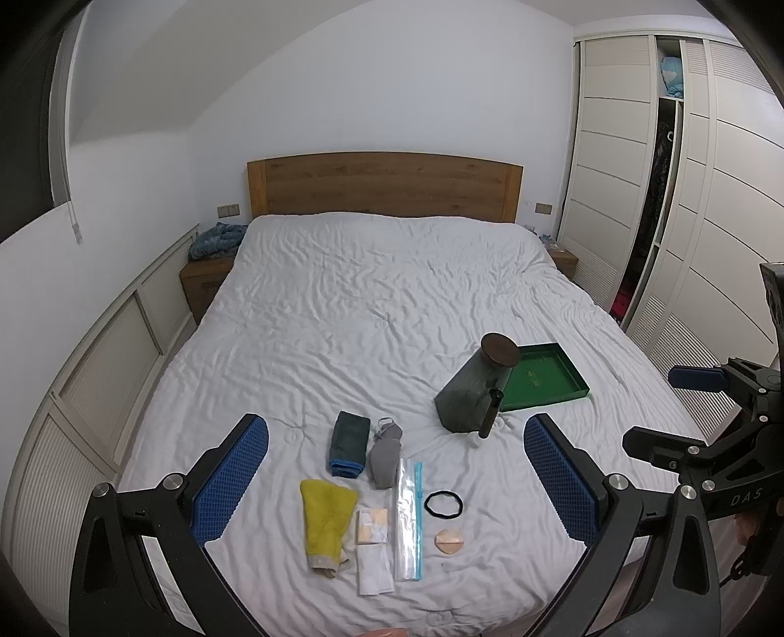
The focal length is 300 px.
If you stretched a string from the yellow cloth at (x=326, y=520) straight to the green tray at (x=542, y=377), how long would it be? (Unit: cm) 71.3
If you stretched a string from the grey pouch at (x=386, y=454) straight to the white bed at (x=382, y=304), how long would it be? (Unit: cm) 64.9
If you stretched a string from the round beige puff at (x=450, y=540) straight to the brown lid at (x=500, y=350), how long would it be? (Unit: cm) 39.8
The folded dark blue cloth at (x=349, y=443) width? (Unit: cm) 7.7
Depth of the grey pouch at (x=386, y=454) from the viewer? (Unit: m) 0.557
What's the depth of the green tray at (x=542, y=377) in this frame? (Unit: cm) 83.7
